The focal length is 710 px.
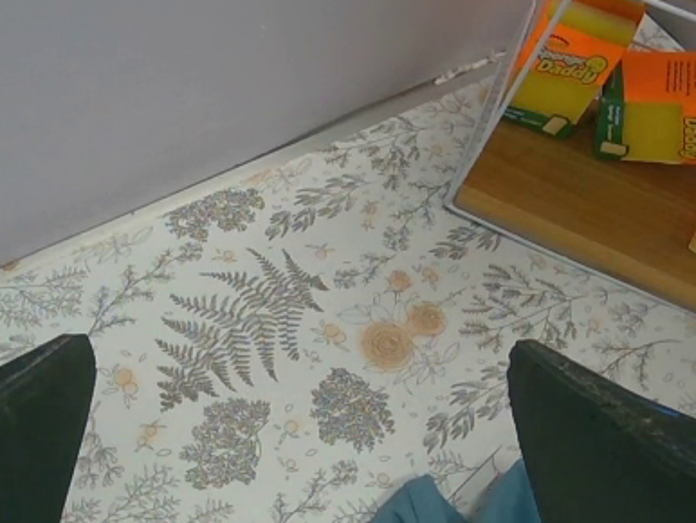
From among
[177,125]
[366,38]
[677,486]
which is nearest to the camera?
[677,486]

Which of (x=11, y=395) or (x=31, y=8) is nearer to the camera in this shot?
(x=11, y=395)

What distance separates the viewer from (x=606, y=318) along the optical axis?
52.4 cm

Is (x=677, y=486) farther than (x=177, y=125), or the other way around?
(x=177, y=125)

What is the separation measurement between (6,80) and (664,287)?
0.46m

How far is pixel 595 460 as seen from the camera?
4.22 inches

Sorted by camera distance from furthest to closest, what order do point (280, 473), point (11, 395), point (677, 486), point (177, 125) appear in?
point (177, 125)
point (280, 473)
point (11, 395)
point (677, 486)

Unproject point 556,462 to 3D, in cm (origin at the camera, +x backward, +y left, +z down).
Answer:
(-12.3, -3.5, 3.4)

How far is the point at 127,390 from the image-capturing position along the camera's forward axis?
42.0 centimetres

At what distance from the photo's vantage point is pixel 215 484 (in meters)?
0.41

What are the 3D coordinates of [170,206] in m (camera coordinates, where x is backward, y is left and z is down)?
(-0.492, 0.125, -0.039)

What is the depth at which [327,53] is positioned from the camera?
49.7 cm

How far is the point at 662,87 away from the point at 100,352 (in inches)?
16.76

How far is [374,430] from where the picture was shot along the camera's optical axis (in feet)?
1.45

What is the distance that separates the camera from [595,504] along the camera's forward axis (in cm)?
10.6

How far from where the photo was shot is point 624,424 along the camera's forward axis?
0.10 meters

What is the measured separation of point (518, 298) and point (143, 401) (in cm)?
26.8

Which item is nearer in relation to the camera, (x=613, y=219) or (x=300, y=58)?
(x=300, y=58)

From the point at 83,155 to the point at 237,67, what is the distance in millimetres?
113

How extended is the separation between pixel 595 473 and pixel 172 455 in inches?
13.45

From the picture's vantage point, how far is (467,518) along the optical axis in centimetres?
43.0

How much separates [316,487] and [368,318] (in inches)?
4.64

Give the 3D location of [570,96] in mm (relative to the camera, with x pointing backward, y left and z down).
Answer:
(-526, -162, -120)
